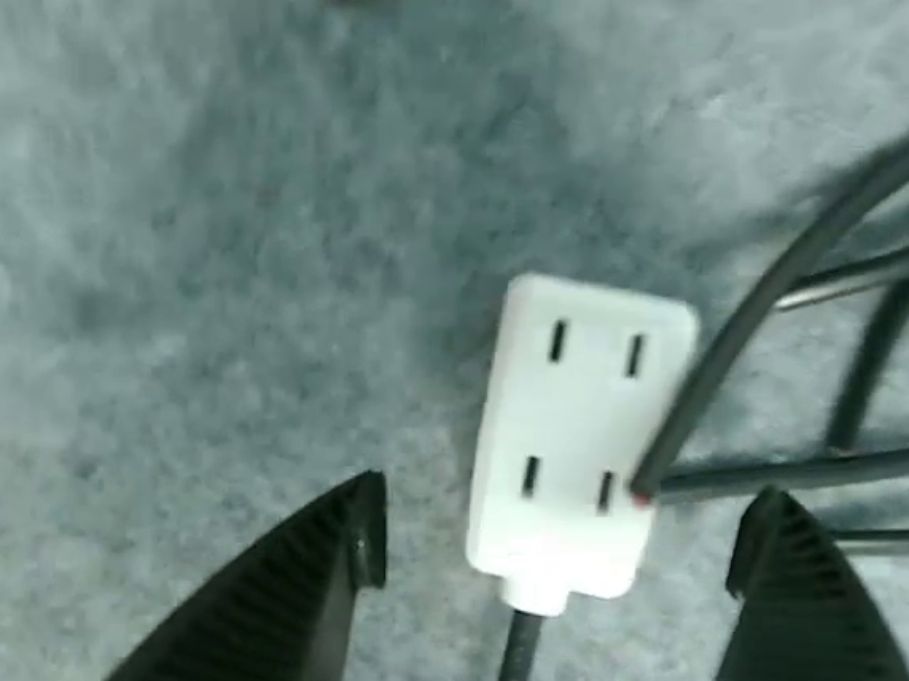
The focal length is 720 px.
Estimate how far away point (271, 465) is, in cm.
13.0
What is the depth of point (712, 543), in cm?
13.5
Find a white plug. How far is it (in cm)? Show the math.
Position in the image: (592, 358)
Endpoints: (542, 615), (607, 289)
Apparent size = √((607 − 542)² + (615 − 289)²) = 332 px
Actual size ≈ 5.7 cm
Depth = focal length × actual size ÷ apparent size = 720 × 5.7 ÷ 332 = 12.4 cm
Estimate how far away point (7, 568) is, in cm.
13.1
